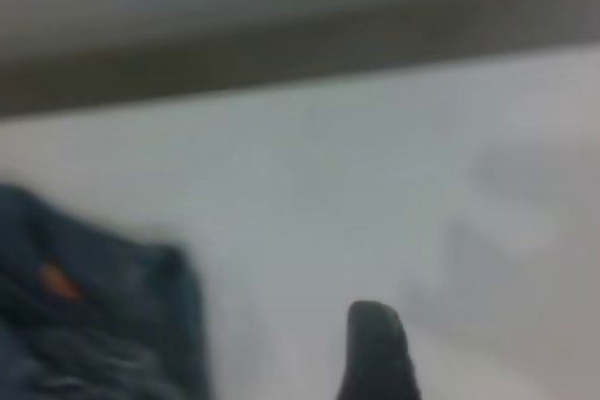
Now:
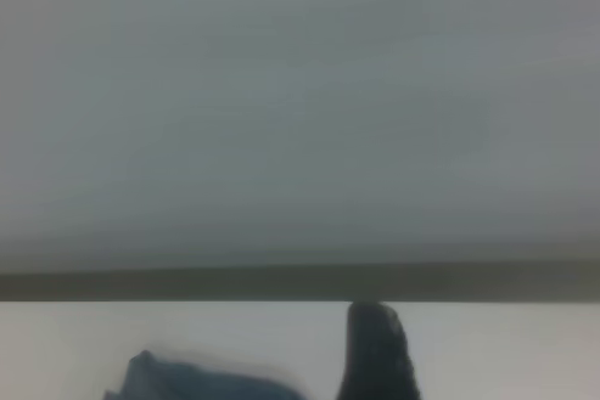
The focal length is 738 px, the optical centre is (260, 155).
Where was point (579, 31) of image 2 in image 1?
out of view
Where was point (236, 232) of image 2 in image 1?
out of view
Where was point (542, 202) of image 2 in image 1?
out of view
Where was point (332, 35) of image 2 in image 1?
out of view
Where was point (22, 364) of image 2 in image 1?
out of view
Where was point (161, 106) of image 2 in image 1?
out of view
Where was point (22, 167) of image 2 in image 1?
out of view
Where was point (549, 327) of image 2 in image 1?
[352, 106]
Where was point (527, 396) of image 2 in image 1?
[326, 201]
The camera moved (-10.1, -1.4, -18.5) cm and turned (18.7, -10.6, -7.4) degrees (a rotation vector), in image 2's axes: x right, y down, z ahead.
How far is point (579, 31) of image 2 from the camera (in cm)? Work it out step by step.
Same point in image 1: out of view, so can't triangulate
Estimated depth ≈ 48.9 cm
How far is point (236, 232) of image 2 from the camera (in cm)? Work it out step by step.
Same point in image 1: out of view, so can't triangulate
Estimated depth ≈ 69.9 cm
